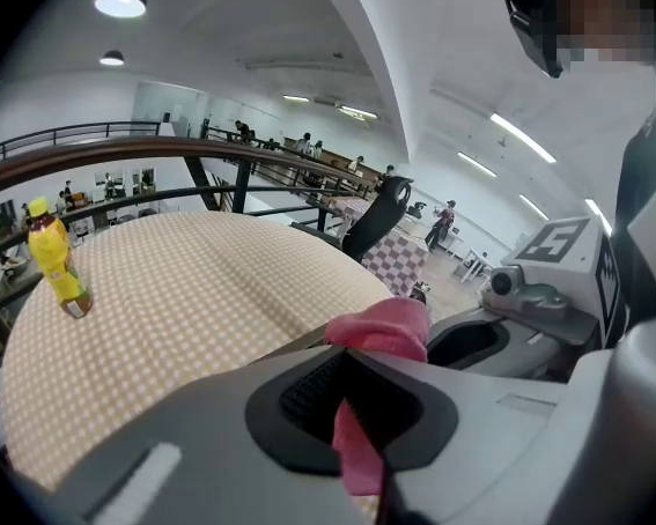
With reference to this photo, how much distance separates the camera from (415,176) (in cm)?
572.2

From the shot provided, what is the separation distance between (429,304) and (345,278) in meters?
2.36

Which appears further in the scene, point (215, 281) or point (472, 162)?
point (472, 162)

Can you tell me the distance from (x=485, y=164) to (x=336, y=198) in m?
6.41

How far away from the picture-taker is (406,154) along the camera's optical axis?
178.73 inches

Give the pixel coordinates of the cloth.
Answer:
[358,449]

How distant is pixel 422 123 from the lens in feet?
13.59

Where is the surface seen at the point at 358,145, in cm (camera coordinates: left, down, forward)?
(-106.1, -442.0, 575.5)

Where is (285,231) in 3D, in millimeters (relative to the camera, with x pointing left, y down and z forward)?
(171, -122, 686)

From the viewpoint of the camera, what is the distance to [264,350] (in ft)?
0.95

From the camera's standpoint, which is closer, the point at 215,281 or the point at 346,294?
the point at 215,281

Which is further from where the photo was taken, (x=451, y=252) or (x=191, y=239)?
(x=451, y=252)

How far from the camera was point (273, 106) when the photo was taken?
568.2cm

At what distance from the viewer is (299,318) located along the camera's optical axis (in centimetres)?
36.9

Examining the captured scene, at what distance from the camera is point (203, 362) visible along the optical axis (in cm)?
23.8

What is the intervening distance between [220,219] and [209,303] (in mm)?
398

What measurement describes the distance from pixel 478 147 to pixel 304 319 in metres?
7.06

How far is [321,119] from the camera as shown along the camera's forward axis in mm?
5709
